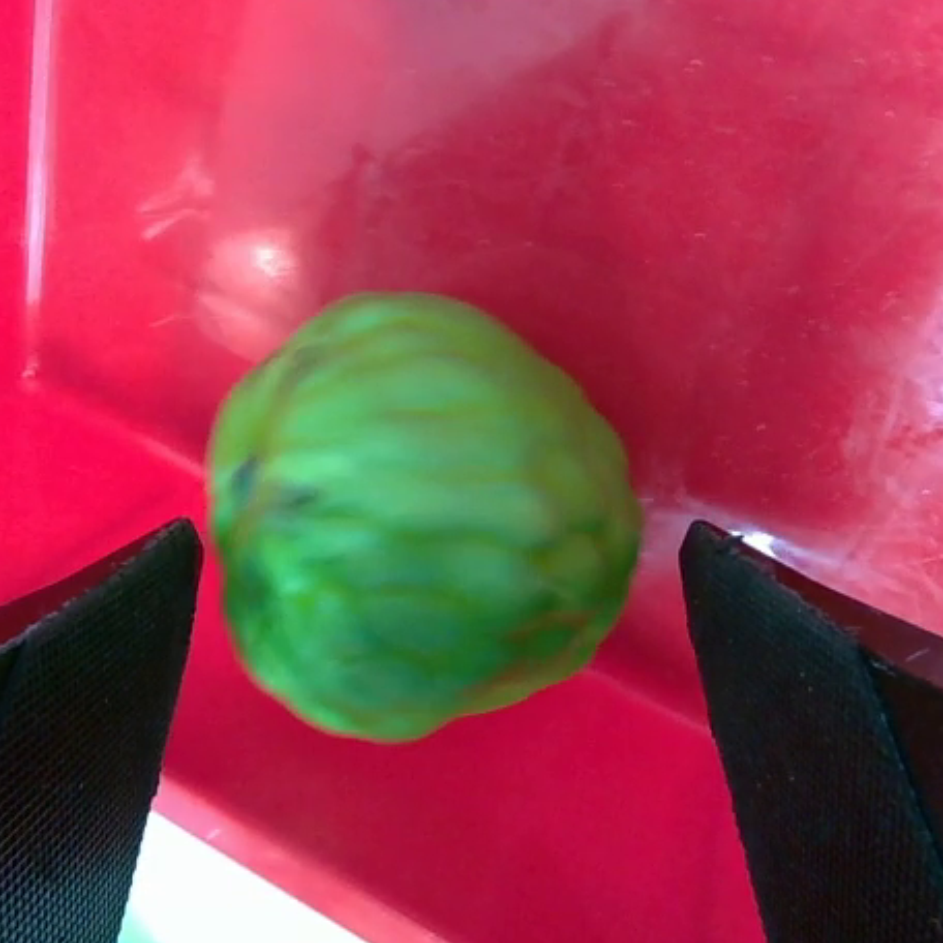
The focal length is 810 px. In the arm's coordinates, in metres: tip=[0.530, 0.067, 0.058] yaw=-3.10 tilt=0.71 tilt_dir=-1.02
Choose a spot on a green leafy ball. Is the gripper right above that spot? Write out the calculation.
Green leafy ball: at (420, 513)
Spot straight below the gripper: (433, 577)
Gap right in the image: about 0.010 m
Gap up in the image: about 0.022 m
Image right, in the arm's axes = (cos(yaw), sin(yaw)) = (cos(-3.10), sin(-3.10)) = (-0.999, -0.042)
Image up, in the arm's axes = (-sin(yaw), cos(yaw)) = (0.042, -0.999)
Move = gap right * image right + gap up * image up = 0.010 * (-0.999, -0.042) + 0.022 * (0.042, -0.999) = (-0.009, -0.022) m
Target = tip + move = (0.530, 0.067) + (-0.009, -0.022) = (0.521, 0.045) m
Distance to move = sqrt((-0.009)^2 + (-0.022)^2) = 0.024 m
Lined up (within 0.02 m)? 0.024 >= 0.02, so no
